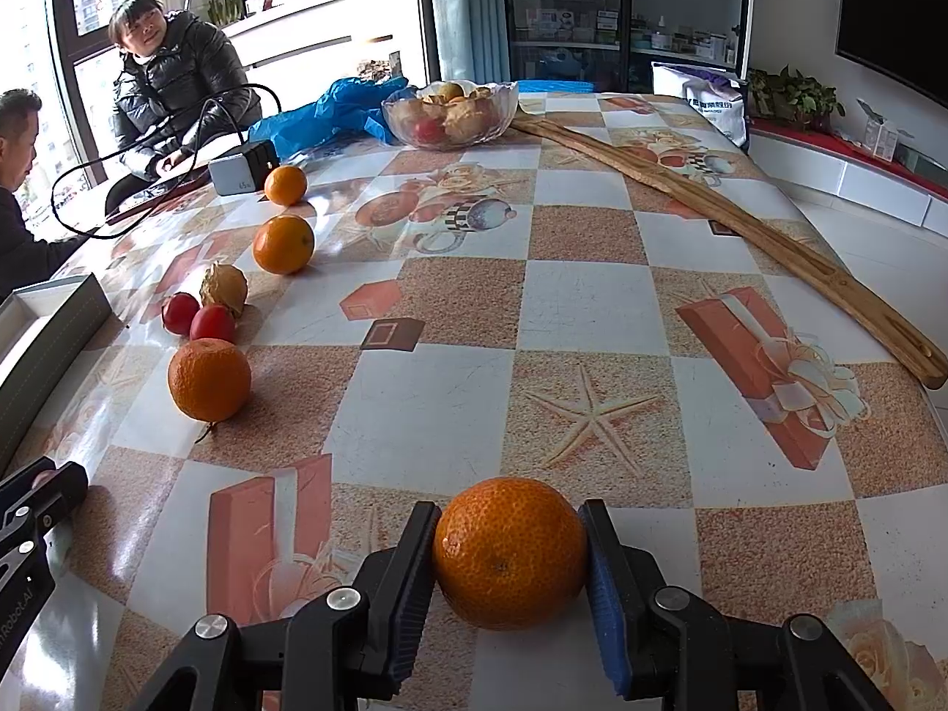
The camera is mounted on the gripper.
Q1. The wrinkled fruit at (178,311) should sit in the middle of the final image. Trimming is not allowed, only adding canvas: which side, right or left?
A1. left

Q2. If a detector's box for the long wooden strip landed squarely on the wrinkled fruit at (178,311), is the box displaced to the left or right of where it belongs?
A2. left

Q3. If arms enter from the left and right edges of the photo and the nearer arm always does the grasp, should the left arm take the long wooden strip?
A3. no

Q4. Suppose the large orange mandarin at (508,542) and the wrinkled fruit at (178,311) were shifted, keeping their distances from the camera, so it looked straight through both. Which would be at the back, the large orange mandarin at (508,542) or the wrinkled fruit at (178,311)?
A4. the wrinkled fruit

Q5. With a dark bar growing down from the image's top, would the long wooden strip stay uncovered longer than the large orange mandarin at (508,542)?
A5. no

